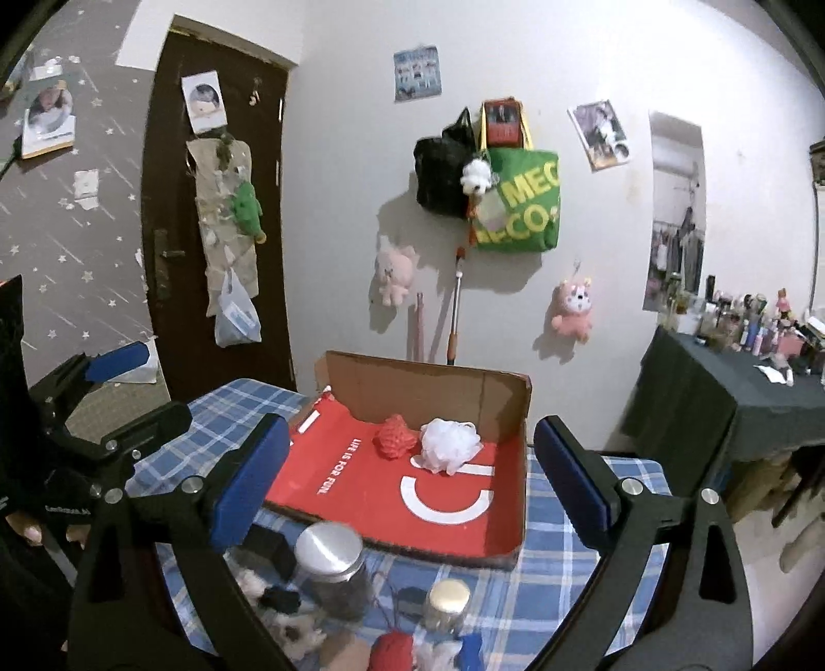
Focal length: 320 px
Question: If the arm drove the camera straight at either of the red pouf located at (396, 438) or the jar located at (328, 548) at the same speed, which would leave more time to stop before impact?
Answer: the red pouf

Question: Would it be incorrect to say the jar sits farther from the lens than the red pouf?
Answer: yes

